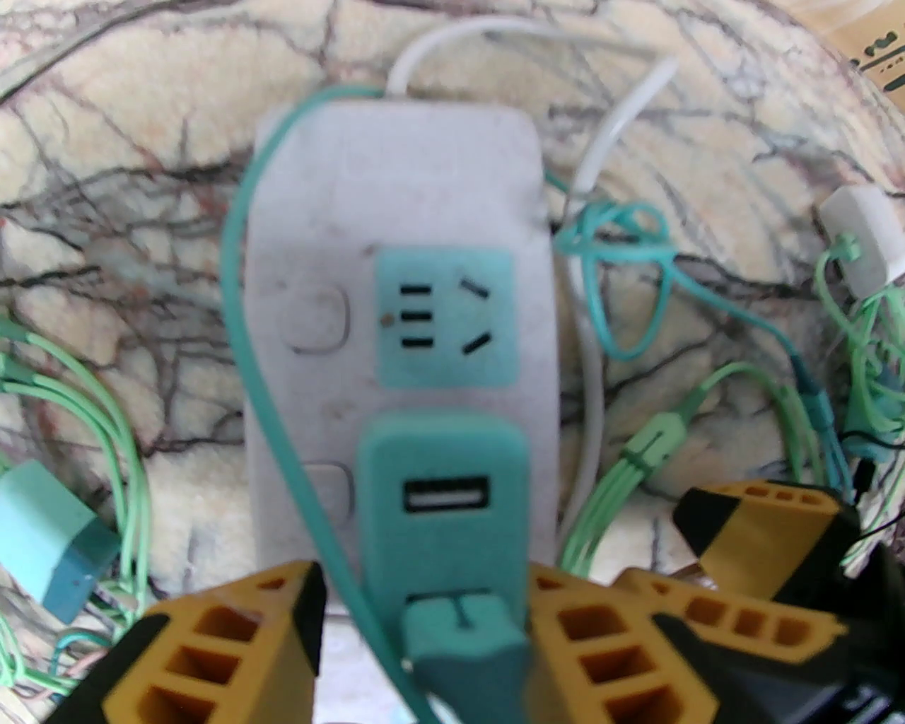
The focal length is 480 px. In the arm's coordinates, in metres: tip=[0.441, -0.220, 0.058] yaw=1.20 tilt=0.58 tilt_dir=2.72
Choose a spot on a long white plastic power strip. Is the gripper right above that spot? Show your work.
Long white plastic power strip: pixel (396, 198)
Where the gripper would land: (389, 567)
Offset right in the image ~ 0.002 m
Offset up in the image ~ 0.084 m
Image right, in the arm's axes = (cos(yaw), sin(yaw)) = (cos(1.20), sin(1.20)) = (0.362, 0.932)
Image up, in the arm's axes = (-sin(yaw), cos(yaw)) = (-0.932, 0.362)
Move = offset right * image right + offset up * image up = 0.002 * (0.362, 0.932) + 0.084 * (-0.932, 0.362) = (-0.078, 0.032) m
Target = tip + move = (0.441, -0.220) + (-0.078, 0.032) = (0.363, -0.188) m
Length of the move = sqrt((-0.078)**2 + 0.032**2) = 0.084 m
Lined up (within 0.02 m)? 0.084 >= 0.02, so no
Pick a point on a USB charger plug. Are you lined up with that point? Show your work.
USB charger plug: pixel (444, 488)
Where the gripper would land: (389, 567)
Offset right in the image ~ 0.007 m
Offset up in the image ~ 0.023 m
Image right, in the arm's axes = (cos(yaw), sin(yaw)) = (cos(1.20), sin(1.20)) = (0.362, 0.932)
Image up, in the arm's axes = (-sin(yaw), cos(yaw)) = (-0.932, 0.362)
Move = offset right * image right + offset up * image up = 0.007 * (0.362, 0.932) + 0.023 * (-0.932, 0.362) = (-0.019, 0.015) m
Target = tip + move = (0.441, -0.220) + (-0.019, 0.015) = (0.422, -0.205) m
Length of the move = sqrt((-0.019)**2 + 0.015**2) = 0.024 m
Lined up (within 0.02 m)? 0.024 >= 0.02, so no
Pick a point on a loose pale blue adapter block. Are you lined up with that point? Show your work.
Loose pale blue adapter block: pixel (50, 524)
Where the gripper would land: (389, 567)
Offset right in the image ~ -0.103 m
Offset up in the image ~ -0.006 m (measured in the arm's xy plane; from this camera angle, the point appears above the landing spot)
Image right, in the arm's axes = (cos(yaw), sin(yaw)) = (cos(1.20), sin(1.20)) = (0.362, 0.932)
Image up, in the arm's axes = (-sin(yaw), cos(yaw)) = (-0.932, 0.362)
Move = offset right * image right + offset up * image up = -0.103 * (0.362, 0.932) + (-0.006) * (-0.932, 0.362) = (-0.032, -0.098) m
Target = tip + move = (0.441, -0.220) + (-0.032, -0.098) = (0.409, -0.318) m
Length of the move = sqrt((-0.032)**2 + (-0.098)**2) = 0.103 m
Lined up (within 0.02 m)? 0.103 >= 0.02, so no
